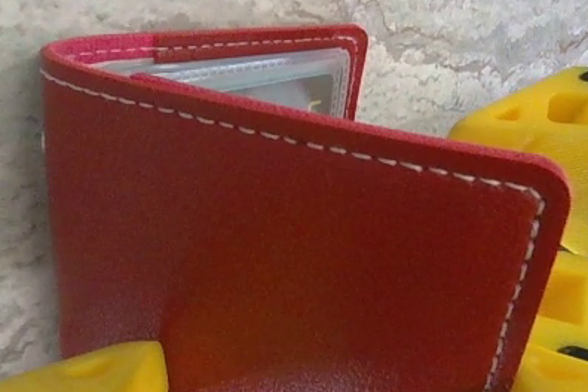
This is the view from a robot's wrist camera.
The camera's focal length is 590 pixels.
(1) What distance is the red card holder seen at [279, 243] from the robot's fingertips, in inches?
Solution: Approximately 1.1 inches
